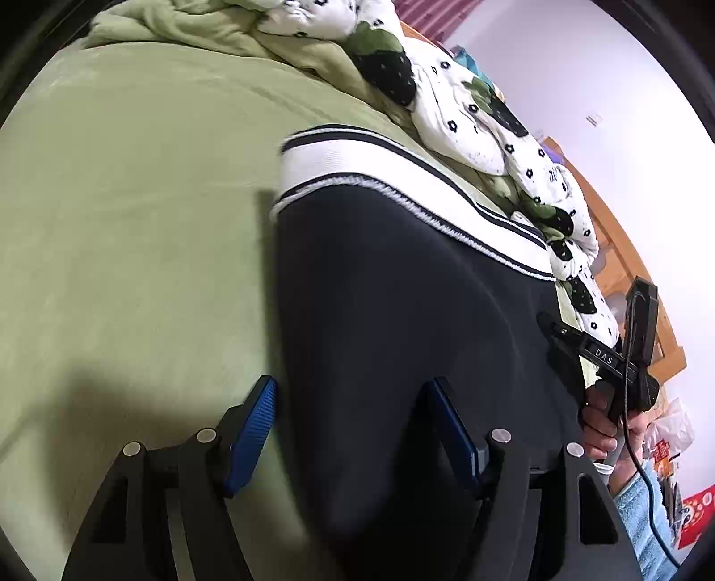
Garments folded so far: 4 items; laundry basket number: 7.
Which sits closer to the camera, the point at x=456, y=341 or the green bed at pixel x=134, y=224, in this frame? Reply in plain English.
Pretty sure it's the green bed at pixel x=134, y=224.
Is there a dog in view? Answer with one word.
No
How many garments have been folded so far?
4 items
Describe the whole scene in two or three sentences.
A dark garment with a black and white waistband lies on a green bed sheet, with black gripper jaws in front of it. A crumpled white quilt with black and green patterns is bunched up behind it. On the right, a hand holds another black gripper device near the garment's edge.
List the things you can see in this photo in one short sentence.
There is a dark garment with a striped waistband, a green sheet, a patterned quilt, a wooden bed frame, black gripper jaws and a hand holding a black device.
